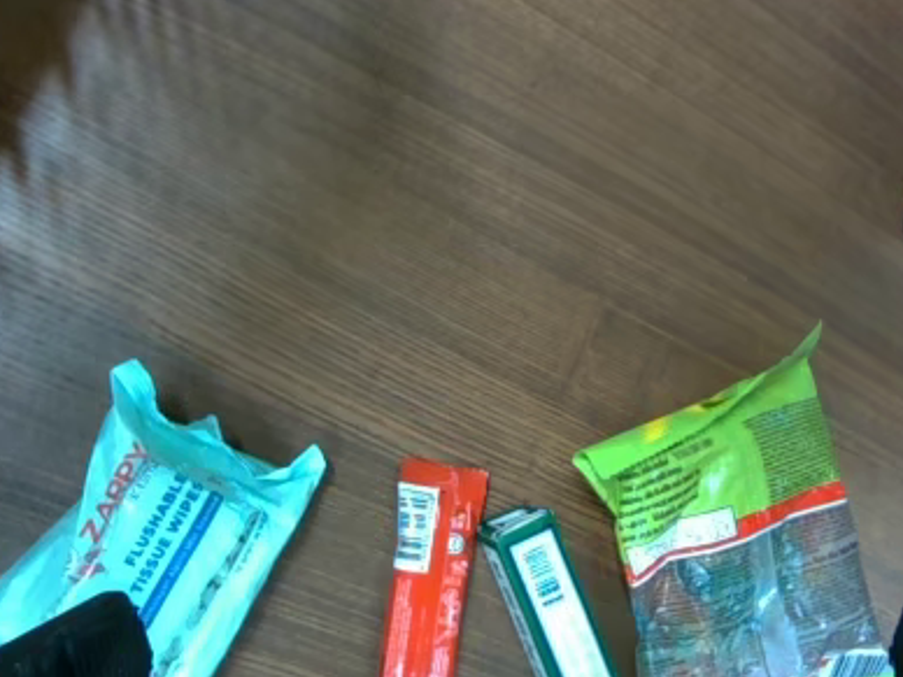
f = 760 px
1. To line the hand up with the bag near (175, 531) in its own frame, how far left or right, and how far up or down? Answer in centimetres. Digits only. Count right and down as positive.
(-11.2, 8.2)
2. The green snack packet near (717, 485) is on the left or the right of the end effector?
right
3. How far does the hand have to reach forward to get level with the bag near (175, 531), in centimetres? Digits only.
12.3
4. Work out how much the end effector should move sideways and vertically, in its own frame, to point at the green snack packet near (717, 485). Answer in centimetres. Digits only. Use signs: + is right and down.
(7.7, 10.4)
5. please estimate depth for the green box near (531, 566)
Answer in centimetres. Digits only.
27.8
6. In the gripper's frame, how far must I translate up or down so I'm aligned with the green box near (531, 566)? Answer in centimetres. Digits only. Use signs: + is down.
11.6
